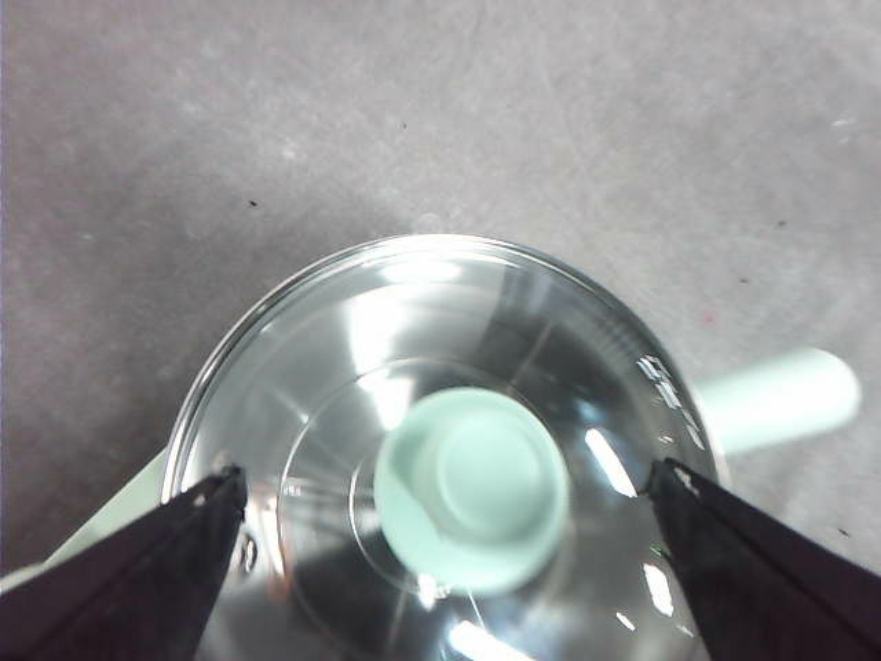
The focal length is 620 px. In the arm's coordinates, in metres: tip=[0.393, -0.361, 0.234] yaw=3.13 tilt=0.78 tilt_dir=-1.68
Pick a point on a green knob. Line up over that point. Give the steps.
Green knob: at (475, 485)
Going straight down, the gripper lands at: (450, 492)
Gap right in the image ≈ 0.005 m
Gap up in the image ≈ 0.001 m
Image right, in the arm's axes = (cos(yaw), sin(yaw)) = (cos(3.13), sin(3.13)) = (-1.000, 0.012)
Image up, in the arm's axes = (-sin(yaw), cos(yaw)) = (-0.012, -1.000)
Move = gap right · image right + gap up · image up = 0.005 · (-1.000, 0.012) + 0.001 · (-0.012, -1.000) = (-0.005, -0.001) m
Target = tip + move = (0.393, -0.361) + (-0.005, -0.001) = (0.388, -0.362) m
Distance to move = √((-0.005)² + (-0.001)²) = 0.005 m
Lined up before the move (within 0.02 m)? 0.005 < 0.02, so yes
